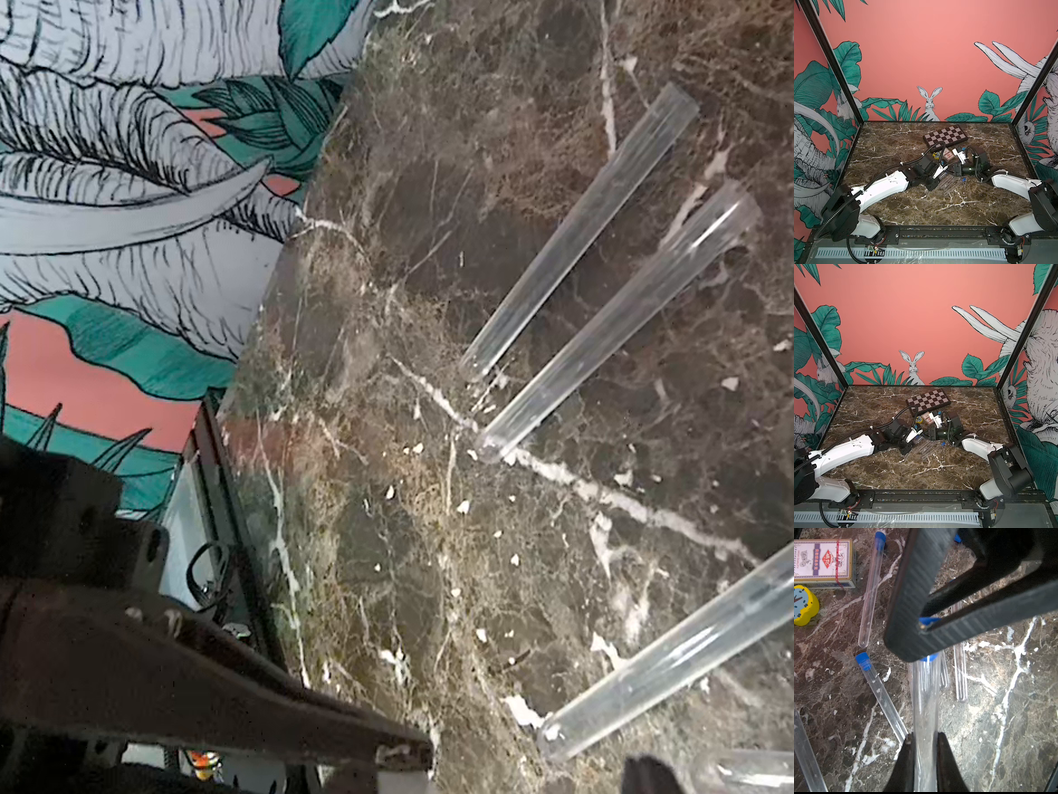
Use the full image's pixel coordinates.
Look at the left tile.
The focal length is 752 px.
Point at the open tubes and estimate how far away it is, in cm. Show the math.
Location: (585, 222)
Endpoints: (465, 375), (687, 94)
Apparent size = √((687 - 465)² + (375 - 94)²) = 358 px
True size ≈ 15.3 cm
Distance from the camera = focal length × true size / apparent size = 752 × 15.3 / 358 = 32.1 cm
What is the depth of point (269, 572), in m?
0.500
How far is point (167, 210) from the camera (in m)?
0.639
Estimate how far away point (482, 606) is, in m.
0.316
